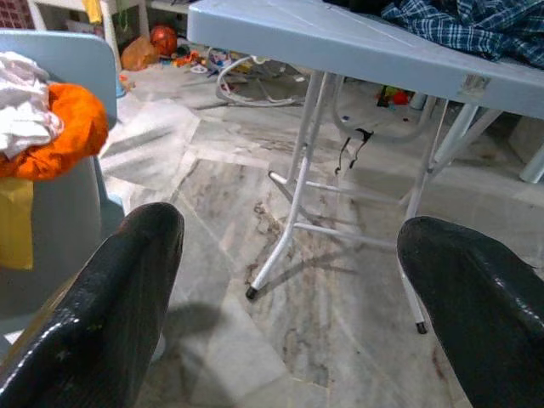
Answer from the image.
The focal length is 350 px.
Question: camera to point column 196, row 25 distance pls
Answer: 46.3 cm

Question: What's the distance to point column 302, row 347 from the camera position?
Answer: 90.5 cm

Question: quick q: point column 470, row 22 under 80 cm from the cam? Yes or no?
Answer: yes

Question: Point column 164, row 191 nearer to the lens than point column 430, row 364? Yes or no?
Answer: no

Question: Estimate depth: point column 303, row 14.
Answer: 53.6 cm

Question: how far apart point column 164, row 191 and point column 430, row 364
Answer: 102.5 cm

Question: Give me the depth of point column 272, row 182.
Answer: 141.6 cm

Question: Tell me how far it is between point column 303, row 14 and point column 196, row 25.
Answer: 17.5 cm

